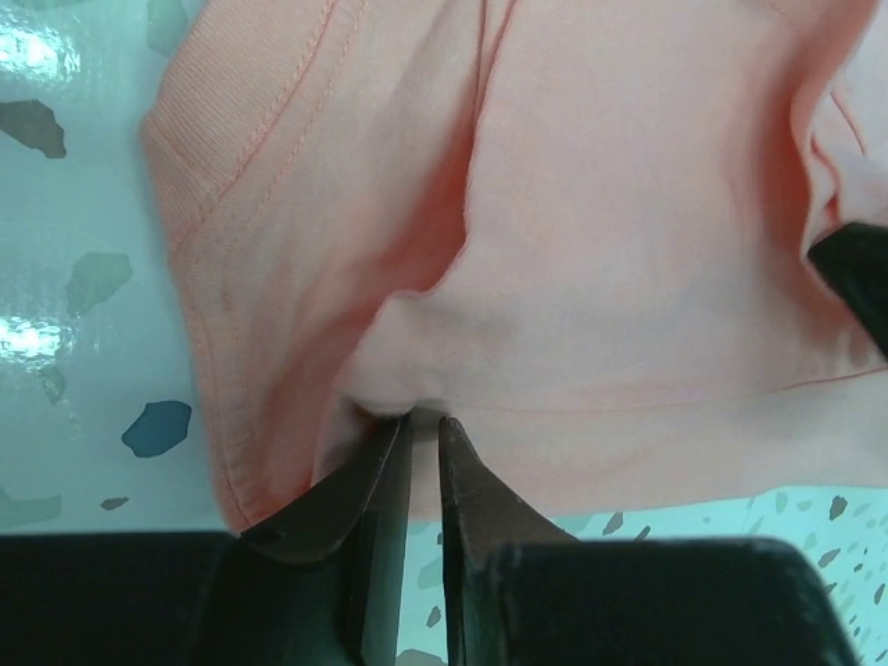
What's the left-right separation from the fingertips to the pink cloth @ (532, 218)?
Answer:
right by 1.2 inches
Report the distance the pink cloth lies ahead of the fingertips along the gripper's heading.
Answer:
roughly 1.5 inches
